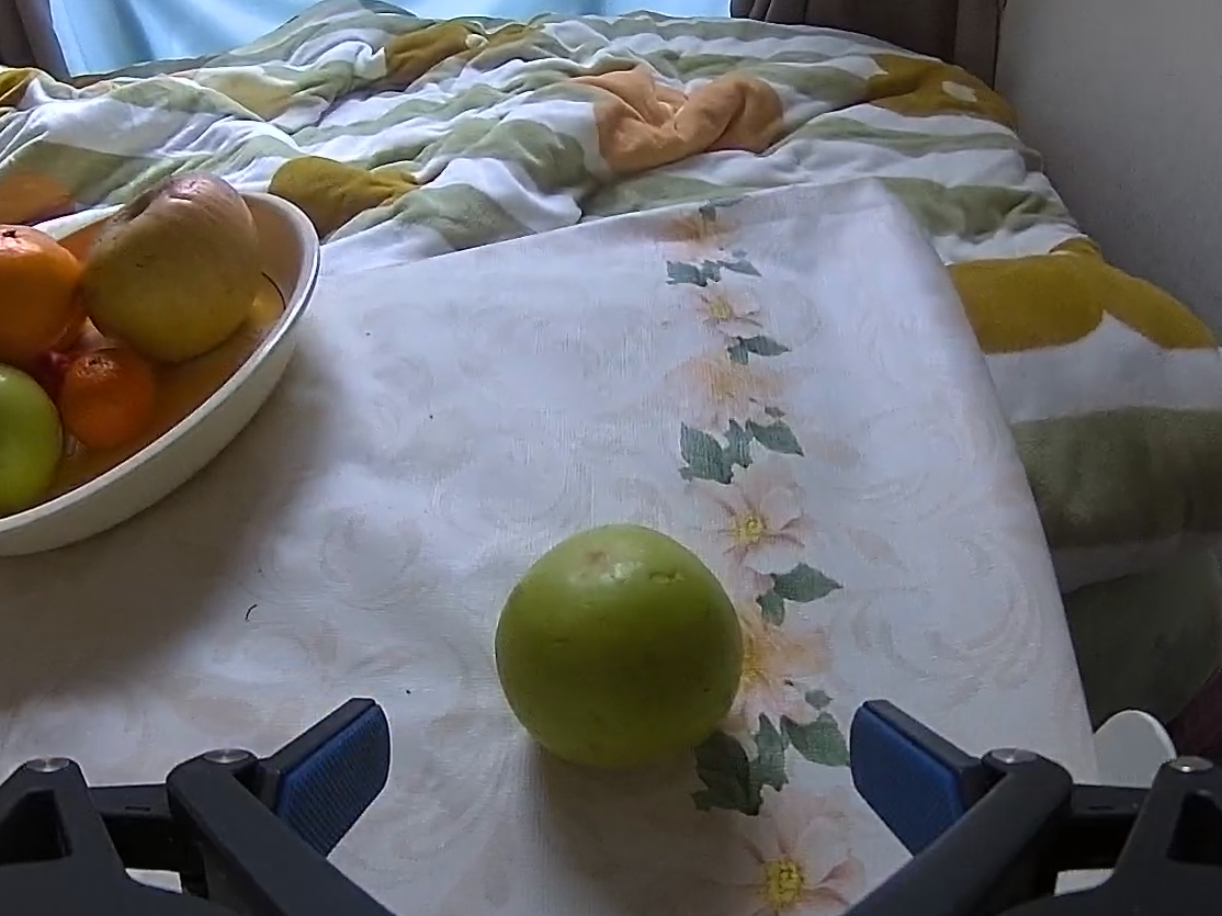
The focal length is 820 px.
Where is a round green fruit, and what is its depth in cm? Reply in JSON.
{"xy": [619, 652], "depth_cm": 15.4}
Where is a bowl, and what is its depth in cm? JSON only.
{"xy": [150, 473], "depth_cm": 20.6}
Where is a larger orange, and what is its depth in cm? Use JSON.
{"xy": [3, 284], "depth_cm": 20.5}
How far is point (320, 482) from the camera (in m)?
0.237
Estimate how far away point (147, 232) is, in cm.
22.7
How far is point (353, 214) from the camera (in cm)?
64.6
